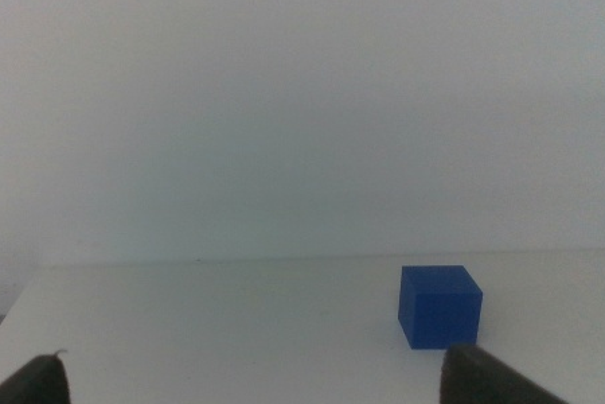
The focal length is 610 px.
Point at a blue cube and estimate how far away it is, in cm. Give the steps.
Pixel: (437, 305)
Edges: (440, 265), (440, 349)
Span in pixels = 349 - 265 = 84 px
Real span ≈ 6.7 cm
Depth = focal length × real span / span in pixels = 610 × 6.7 / 84 = 48.7 cm
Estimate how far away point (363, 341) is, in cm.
50.1
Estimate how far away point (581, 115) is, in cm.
59.5
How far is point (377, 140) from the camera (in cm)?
60.3
